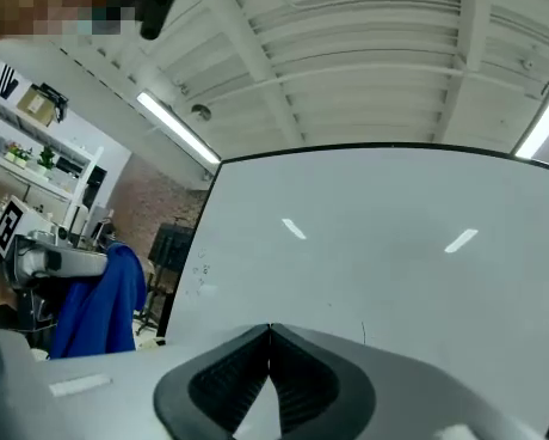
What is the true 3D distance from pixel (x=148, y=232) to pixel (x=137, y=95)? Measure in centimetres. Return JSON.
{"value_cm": 264.5}
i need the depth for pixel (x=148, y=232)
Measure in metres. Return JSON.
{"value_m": 3.267}
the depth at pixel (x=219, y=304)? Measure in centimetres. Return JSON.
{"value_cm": 48.9}
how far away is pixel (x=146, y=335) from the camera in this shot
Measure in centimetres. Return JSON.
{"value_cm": 198.1}
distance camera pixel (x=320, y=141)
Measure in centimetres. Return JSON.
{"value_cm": 187.9}
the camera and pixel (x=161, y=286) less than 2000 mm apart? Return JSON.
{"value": false}
